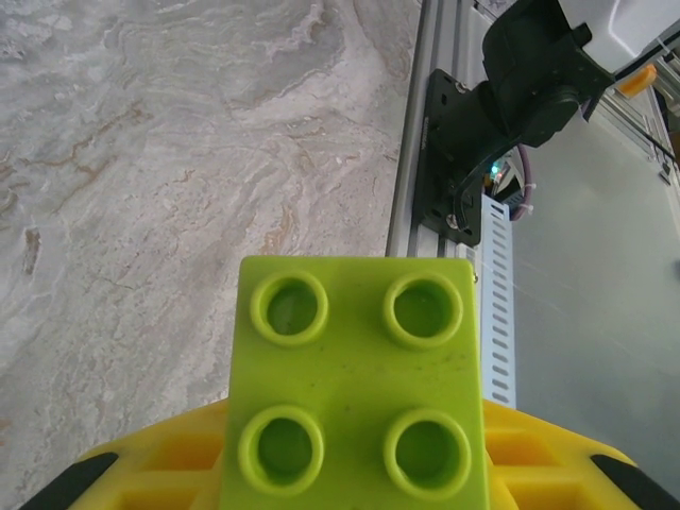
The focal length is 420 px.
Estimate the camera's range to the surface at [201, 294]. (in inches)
Depth: 9.2in.
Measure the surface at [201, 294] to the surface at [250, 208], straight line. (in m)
Around 0.067m, point to point.
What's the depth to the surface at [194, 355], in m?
Its depth is about 0.219m.
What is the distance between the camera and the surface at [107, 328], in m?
Looks like 0.203m.
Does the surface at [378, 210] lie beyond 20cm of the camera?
yes
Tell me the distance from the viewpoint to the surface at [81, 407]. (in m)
About 0.186m.
